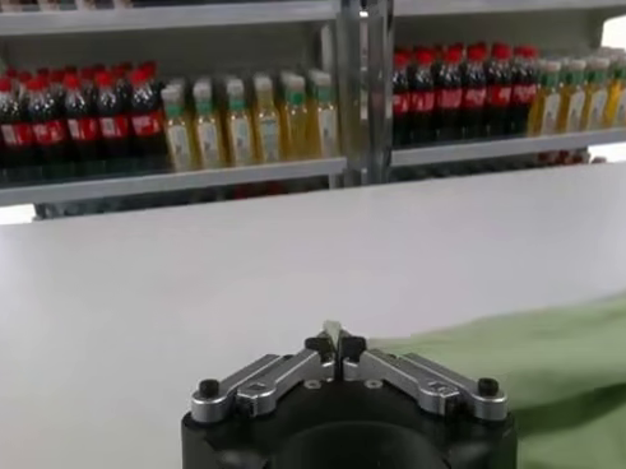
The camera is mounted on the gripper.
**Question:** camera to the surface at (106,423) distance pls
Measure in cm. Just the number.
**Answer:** 24.0

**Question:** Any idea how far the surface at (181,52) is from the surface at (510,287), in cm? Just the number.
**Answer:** 116.4

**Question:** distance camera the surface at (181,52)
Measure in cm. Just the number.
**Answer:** 121.1

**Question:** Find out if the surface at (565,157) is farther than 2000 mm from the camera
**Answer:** no

